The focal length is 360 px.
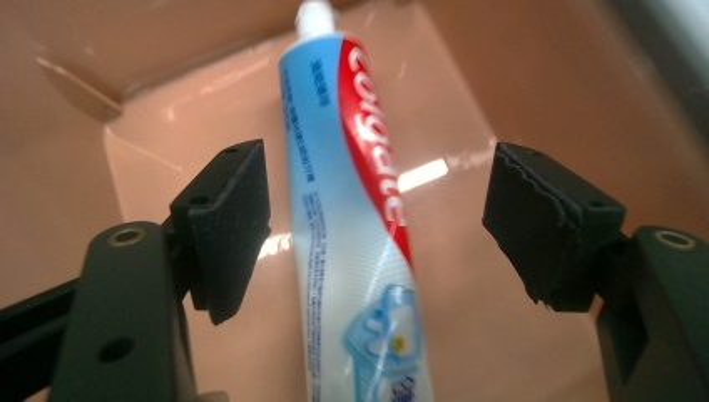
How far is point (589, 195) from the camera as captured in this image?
7.8 cm

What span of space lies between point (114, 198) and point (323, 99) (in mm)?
116

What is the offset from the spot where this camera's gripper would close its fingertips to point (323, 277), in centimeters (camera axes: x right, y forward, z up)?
(-1.6, 2.5, -3.2)

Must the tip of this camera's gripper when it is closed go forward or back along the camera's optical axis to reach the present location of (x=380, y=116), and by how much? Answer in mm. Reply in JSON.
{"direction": "forward", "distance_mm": 39}

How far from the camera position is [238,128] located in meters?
0.18

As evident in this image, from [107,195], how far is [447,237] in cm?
16.1

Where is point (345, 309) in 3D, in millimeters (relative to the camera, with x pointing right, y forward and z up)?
(-3, 126, -37)

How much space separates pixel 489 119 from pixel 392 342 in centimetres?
11.0

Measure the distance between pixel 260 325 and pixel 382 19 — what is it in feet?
0.51

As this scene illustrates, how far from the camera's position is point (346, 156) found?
5.49 inches

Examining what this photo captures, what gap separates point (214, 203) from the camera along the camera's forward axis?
80 millimetres

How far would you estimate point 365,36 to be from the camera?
0.18 metres

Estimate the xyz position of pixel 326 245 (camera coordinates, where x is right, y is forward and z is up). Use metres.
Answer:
(-0.010, 0.135, -0.016)

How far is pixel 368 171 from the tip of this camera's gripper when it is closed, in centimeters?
3.0

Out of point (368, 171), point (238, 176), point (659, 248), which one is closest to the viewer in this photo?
point (659, 248)

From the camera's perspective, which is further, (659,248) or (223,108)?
(223,108)

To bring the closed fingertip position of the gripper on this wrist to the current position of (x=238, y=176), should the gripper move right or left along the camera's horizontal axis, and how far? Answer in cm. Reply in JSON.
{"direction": "left", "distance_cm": 3.4}

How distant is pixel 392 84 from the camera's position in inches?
6.76

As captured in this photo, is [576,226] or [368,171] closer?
[576,226]

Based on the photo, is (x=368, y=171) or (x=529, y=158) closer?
(x=529, y=158)

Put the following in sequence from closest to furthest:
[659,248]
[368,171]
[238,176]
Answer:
[659,248], [238,176], [368,171]

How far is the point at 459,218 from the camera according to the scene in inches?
6.34

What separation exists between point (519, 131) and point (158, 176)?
6.77 inches

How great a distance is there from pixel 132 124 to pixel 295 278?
115mm

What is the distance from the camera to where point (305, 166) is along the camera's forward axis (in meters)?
0.14

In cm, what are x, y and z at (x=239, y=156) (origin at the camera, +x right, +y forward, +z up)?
(-3.2, 10.1, 1.2)

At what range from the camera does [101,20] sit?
151mm
